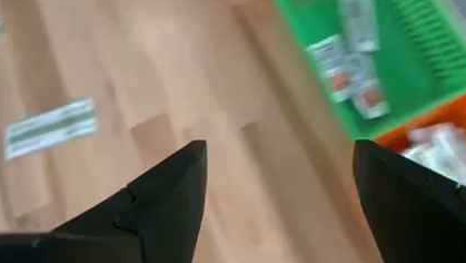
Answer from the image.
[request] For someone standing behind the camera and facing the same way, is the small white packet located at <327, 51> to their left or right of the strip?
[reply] right
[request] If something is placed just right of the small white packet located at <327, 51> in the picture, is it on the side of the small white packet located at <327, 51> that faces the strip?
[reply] no
